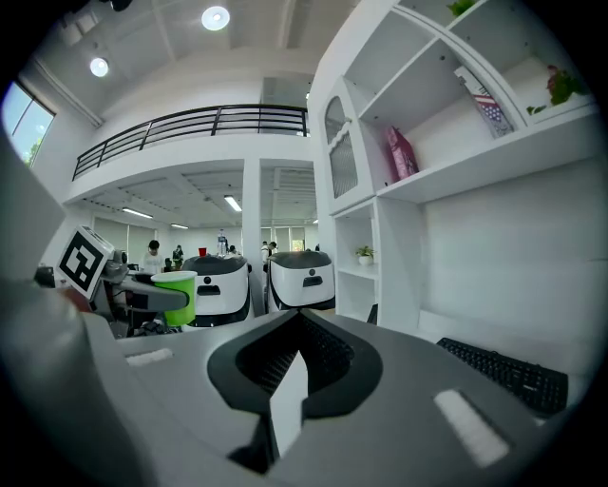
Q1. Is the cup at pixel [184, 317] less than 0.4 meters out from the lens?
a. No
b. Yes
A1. b

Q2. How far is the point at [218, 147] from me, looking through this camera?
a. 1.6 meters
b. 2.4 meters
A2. a

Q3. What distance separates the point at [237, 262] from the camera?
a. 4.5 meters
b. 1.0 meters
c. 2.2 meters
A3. b

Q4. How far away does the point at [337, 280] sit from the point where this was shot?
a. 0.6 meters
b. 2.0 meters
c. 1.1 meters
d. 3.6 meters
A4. a

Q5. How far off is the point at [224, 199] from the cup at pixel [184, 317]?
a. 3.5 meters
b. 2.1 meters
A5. a

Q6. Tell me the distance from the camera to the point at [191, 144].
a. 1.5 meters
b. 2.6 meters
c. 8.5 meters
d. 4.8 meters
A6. a

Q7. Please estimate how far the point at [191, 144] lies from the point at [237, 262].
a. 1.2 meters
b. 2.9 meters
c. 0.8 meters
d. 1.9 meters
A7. d

